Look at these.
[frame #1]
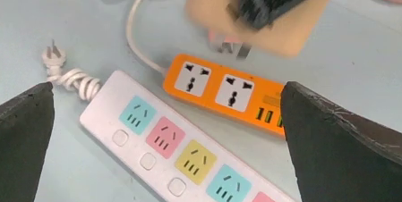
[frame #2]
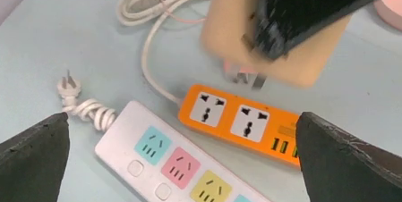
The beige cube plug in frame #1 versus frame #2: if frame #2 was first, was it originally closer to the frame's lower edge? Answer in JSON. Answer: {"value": "yes"}
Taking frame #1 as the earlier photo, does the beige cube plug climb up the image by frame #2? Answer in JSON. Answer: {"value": "no"}
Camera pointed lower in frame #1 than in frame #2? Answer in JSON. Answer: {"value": "yes"}
